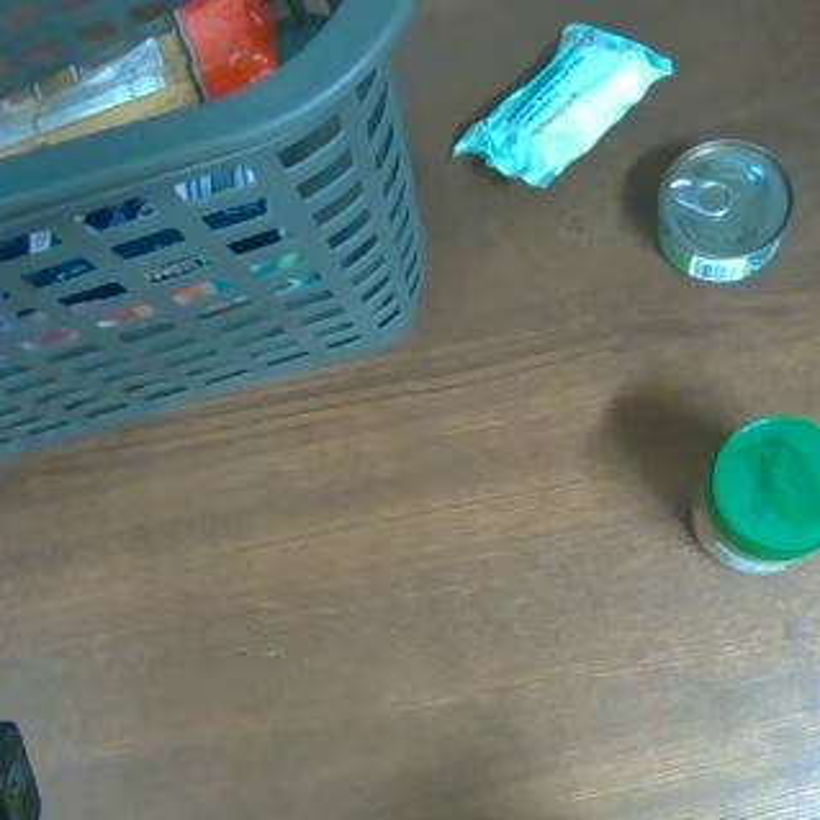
<question>If this photo were cropped to just its left half, would most of the basket at 168,260 survive the crop?
(A) no
(B) yes</question>
<answer>(B) yes</answer>
<question>Reading the photo row by row from the top, which of the teal packet at 556,116 or the green-lidded jar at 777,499 would you reach first?
(A) the green-lidded jar
(B) the teal packet</question>
<answer>(B) the teal packet</answer>
<question>Ignoring the half of the frame that the part of the basket at 168,260 is in, which half remains to look at, left or right?
(A) left
(B) right</question>
<answer>(B) right</answer>
<question>If you removed whichever of the teal packet at 556,116 or the green-lidded jar is further right in the image, which would remain?
(A) the teal packet
(B) the green-lidded jar</question>
<answer>(A) the teal packet</answer>
<question>From the camera's view, is the claim 'the teal packet at 556,116 is not left of the green-lidded jar' mistaken?
(A) no
(B) yes</question>
<answer>(B) yes</answer>
